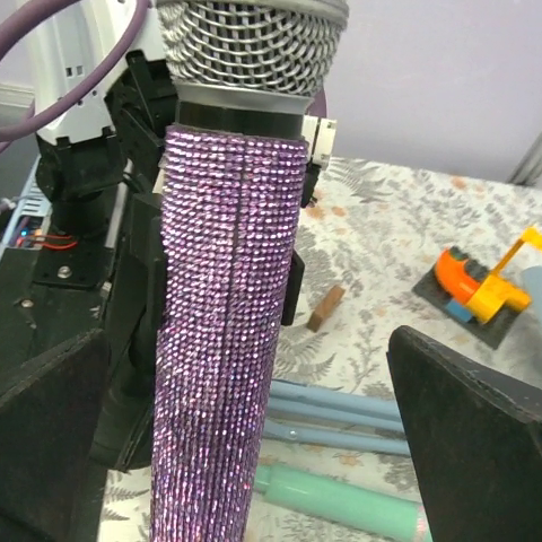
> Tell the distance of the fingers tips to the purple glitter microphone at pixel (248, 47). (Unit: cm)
8 centimetres
